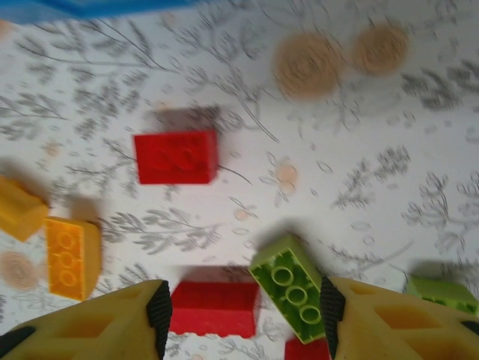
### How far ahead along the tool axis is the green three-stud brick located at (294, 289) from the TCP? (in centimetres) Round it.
roughly 7 cm

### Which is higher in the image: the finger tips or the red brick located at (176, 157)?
the red brick located at (176, 157)

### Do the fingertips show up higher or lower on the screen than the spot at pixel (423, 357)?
higher

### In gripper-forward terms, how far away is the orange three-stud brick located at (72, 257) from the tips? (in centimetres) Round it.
roughly 10 cm

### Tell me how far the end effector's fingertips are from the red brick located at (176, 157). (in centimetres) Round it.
roughly 11 cm

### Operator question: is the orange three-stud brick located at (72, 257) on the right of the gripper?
no

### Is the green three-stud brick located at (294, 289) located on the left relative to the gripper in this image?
no

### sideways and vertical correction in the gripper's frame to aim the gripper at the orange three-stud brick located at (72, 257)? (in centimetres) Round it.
left: 13 cm / down: 7 cm

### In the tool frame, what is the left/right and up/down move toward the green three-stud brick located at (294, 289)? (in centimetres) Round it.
right: 3 cm / down: 7 cm

